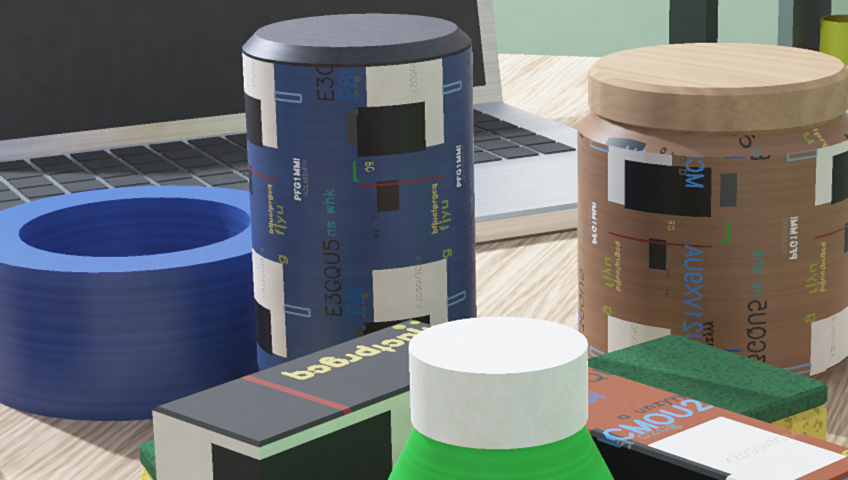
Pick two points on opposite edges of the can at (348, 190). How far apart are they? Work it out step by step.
Actual size ≈ 6.4 cm
Edges: (250, 195), (474, 184)
Size in the image = √((474 - 250)² + (195 - 184)²) = 224 px
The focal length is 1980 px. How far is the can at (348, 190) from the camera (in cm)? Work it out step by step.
Distance from the camera = focal length × actual size / size in the image = 1980 × 6.4 / 224 = 56.6 cm
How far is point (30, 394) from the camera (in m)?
0.620
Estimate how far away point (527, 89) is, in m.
1.110
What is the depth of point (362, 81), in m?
0.540
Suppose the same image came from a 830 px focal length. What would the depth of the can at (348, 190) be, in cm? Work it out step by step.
Distance from the camera = focal length × actual size / size in the image = 830 × 6.4 / 224 = 23.7 cm
